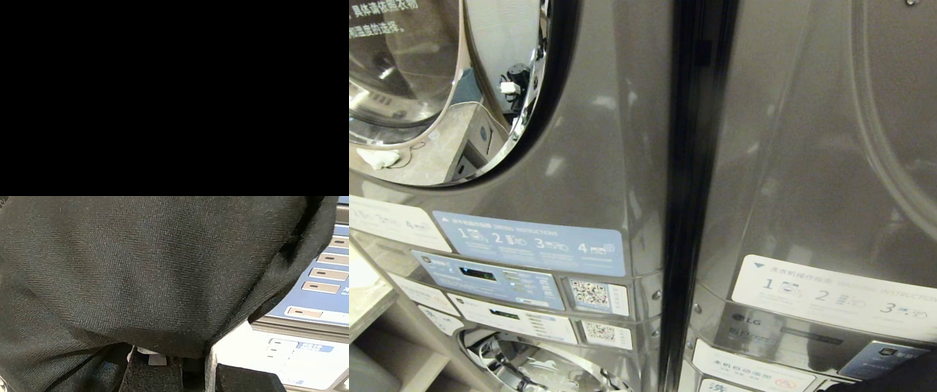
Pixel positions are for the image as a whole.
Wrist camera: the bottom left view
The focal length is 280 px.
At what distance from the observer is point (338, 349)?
0.291 meters

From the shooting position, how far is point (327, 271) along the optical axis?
215 millimetres

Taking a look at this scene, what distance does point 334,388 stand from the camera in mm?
355

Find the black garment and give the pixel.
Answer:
(154, 249)

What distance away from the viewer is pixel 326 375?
33.4cm

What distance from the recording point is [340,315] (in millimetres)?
250

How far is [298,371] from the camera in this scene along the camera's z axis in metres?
0.336

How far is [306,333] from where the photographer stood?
27.8 cm
